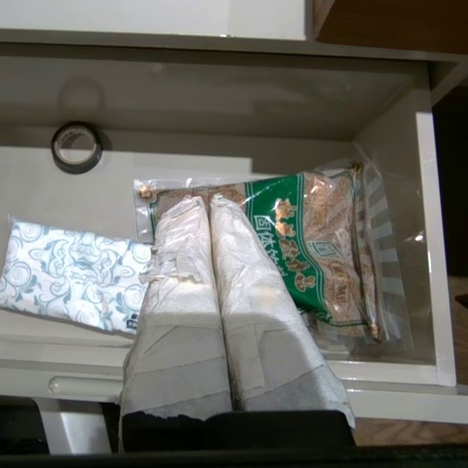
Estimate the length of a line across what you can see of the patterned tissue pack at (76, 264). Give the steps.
True size ≈ 10.3 cm
Edges: (63, 322), (84, 231)
Apparent size = √((84 - 63)² + (322 - 231)²) = 93 px
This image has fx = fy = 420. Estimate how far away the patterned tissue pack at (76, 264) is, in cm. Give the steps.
Distance = focal length × true size / apparent size = 420 × 10.3 / 93 = 46.5 cm
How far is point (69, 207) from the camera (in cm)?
52.6
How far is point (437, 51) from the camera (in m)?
0.335
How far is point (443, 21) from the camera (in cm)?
30.4
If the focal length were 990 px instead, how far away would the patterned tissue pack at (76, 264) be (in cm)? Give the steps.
Distance = focal length × true size / apparent size = 990 × 10.3 / 93 = 109.6 cm
